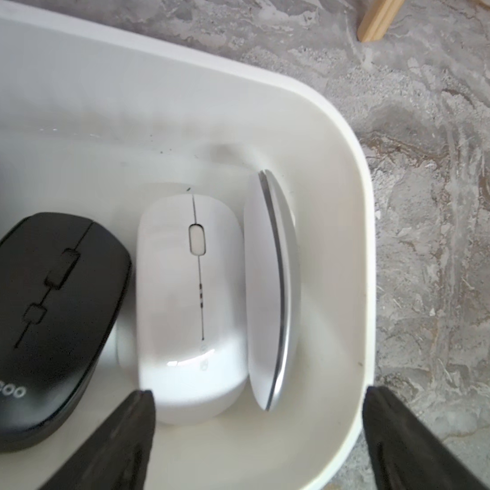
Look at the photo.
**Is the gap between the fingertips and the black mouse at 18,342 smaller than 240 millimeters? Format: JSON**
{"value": true}

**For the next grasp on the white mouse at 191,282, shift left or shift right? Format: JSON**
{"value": "left"}

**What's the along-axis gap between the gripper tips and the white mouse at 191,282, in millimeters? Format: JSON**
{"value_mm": 53}

